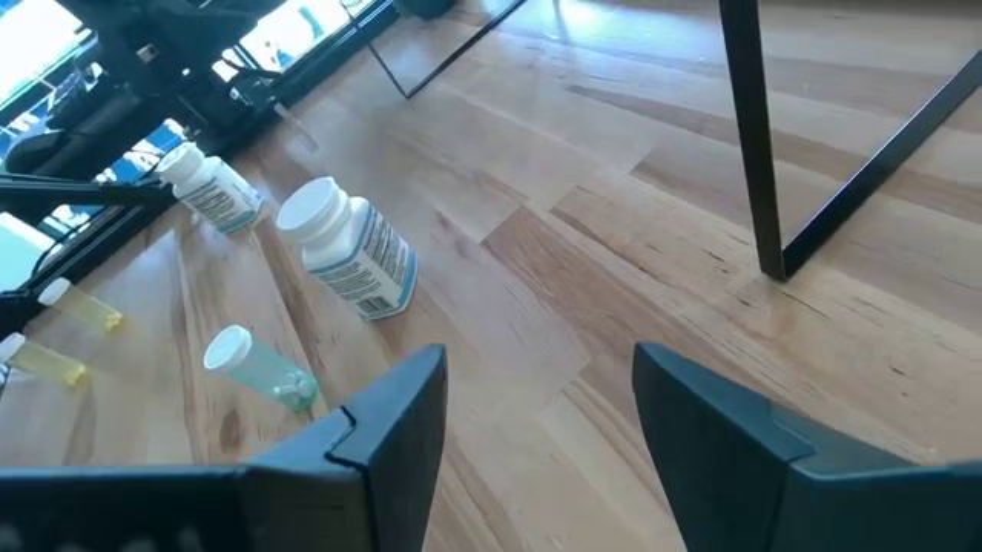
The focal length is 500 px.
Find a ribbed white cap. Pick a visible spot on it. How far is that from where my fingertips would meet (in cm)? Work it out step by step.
Where the fingertips would meet: at (548, 362), depth: about 10.9 cm
Ribbed white cap: at (309, 207), depth: about 27.0 cm
Forward = object depth - fingertip depth = 27.0 - 10.9 = 16.1 cm
Right of the fingertips: about -11.5 cm
Down from the fingertips: about -5.7 cm
Distance = sqrt(forward^2 + right^2 + down^2) = sqrt(16.1^2 + (-11.5)^2 + (-5.7)^2) = 20.6 cm
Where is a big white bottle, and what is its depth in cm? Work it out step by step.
Location: (356, 253)
Edges: (294, 193), (407, 305)
Apparent size = sqrt((407 - 294)^2 + (305 - 193)^2) = 159 px
Actual size: about 9.3 cm
Distance from the camera = focal length * actual size / apparent size = 500 * 9.3 / 159 = 29.2 cm
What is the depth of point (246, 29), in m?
0.45
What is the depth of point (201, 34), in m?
0.44
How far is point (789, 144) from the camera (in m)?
0.26
